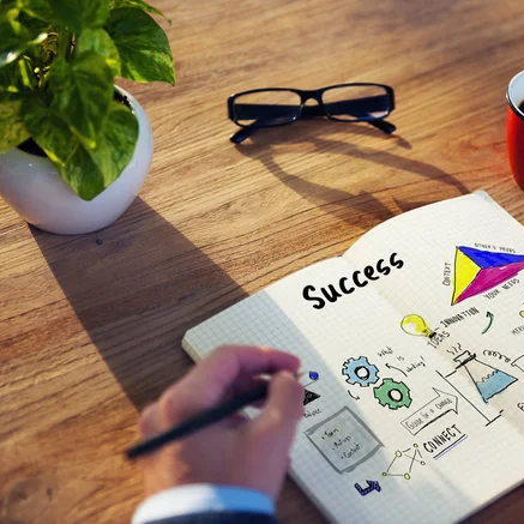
Q: In terms of distance to the camera, which is greater: the black pen or the eyeglasses? Tell me briefly.
A: That would be the eyeglasses.
Q: Planning a pinch grasp on the black pen: how wide is it? [mm] Tell me briefly.
A: 8 mm
Q: how long the eyeglasses is? [mm] Tell me briefly.
A: About 138 mm, I think.
Q: Estimate the distance between the camera and the notebook page at (517, 320). [mm] Tell me briefly.
A: About 873 mm from the camera.
